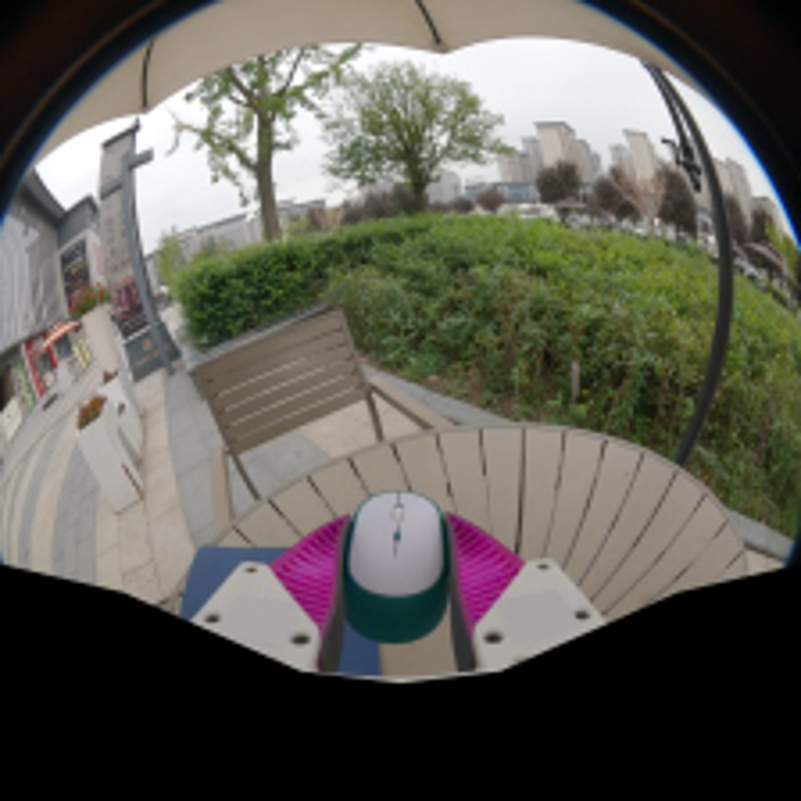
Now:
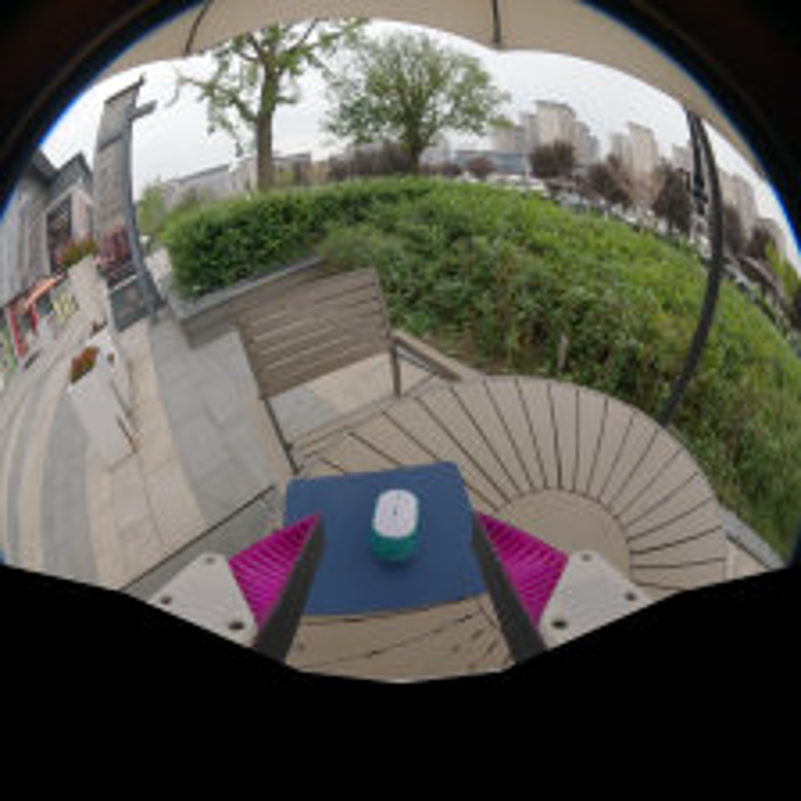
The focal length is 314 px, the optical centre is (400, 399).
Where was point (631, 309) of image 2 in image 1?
[643, 321]
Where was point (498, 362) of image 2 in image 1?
[509, 399]
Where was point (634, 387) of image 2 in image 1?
[656, 409]
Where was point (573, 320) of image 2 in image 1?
[583, 343]
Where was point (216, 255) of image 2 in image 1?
[222, 306]
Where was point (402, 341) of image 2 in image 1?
[376, 388]
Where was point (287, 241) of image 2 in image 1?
[292, 289]
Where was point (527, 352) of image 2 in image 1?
[537, 385]
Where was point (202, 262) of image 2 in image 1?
[208, 314]
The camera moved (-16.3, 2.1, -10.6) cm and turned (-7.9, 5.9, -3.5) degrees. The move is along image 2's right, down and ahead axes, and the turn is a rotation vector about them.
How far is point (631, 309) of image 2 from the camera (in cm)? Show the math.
In image 1: (643, 321)
Lens distortion: too large to triangulate
Depth ~ 122.1 cm
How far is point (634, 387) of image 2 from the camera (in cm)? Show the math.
In image 1: (656, 409)
Lens distortion: too large to triangulate
Depth ~ 135.6 cm
